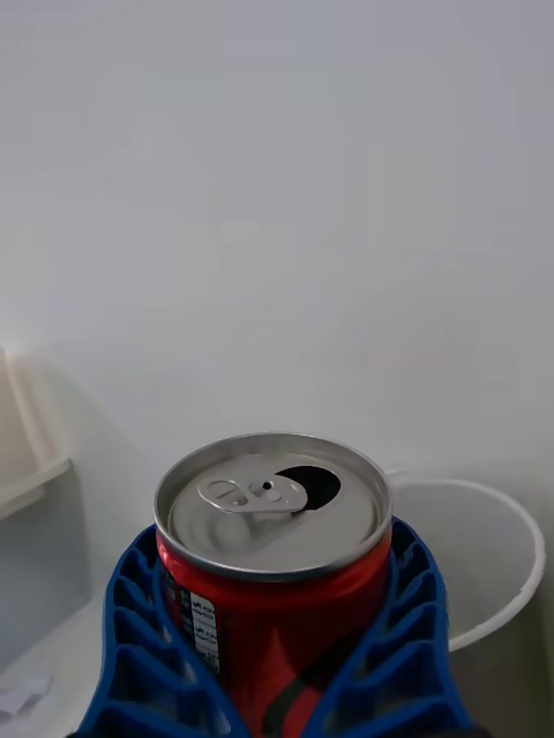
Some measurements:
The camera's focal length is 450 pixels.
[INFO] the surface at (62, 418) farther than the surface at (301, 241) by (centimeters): 37.7
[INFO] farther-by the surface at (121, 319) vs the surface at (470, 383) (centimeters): 24.6
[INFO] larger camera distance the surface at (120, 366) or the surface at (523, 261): surface at (120, 366)
